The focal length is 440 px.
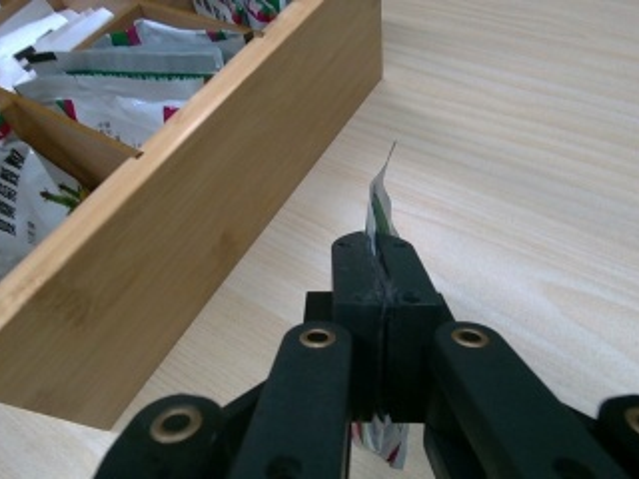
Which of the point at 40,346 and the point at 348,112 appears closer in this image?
the point at 40,346

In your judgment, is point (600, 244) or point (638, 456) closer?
point (638, 456)

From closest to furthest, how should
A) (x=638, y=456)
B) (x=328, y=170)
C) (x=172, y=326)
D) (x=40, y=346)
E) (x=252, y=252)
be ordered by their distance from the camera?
1. (x=638, y=456)
2. (x=40, y=346)
3. (x=172, y=326)
4. (x=252, y=252)
5. (x=328, y=170)

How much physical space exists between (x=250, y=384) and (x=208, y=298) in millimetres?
43

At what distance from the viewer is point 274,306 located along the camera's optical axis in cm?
18.8

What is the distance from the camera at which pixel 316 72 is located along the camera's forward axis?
0.196 m

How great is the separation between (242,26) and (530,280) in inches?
6.26

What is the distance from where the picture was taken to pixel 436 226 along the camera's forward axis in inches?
7.82

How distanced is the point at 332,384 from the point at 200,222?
0.120 metres

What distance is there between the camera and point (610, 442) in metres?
0.055

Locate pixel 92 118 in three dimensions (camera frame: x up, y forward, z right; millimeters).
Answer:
(49, 178, -92)

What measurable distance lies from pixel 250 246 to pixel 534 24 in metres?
0.226

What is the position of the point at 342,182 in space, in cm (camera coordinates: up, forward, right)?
(2.9, 22.0, 1.2)

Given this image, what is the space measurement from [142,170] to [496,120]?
7.08 inches

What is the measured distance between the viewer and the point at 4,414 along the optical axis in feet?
0.587

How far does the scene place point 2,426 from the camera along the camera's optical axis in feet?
0.579

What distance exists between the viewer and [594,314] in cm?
16.7

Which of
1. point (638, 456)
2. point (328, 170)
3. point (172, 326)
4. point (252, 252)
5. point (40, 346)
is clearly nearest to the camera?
point (638, 456)

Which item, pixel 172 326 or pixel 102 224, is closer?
pixel 102 224

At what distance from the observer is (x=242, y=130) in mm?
167

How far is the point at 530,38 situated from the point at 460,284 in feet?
0.578

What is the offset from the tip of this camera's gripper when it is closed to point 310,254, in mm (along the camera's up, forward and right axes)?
(0, 88, -16)

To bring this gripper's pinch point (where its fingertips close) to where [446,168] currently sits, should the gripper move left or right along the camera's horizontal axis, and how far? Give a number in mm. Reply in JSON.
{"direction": "right", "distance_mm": 52}

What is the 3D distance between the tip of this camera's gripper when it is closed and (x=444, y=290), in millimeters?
82

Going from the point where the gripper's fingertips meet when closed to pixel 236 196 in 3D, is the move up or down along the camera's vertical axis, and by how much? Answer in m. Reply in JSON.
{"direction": "up", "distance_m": 0.024}

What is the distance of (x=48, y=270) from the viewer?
4.81 inches

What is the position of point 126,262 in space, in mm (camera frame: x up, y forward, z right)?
(-8, 143, -63)
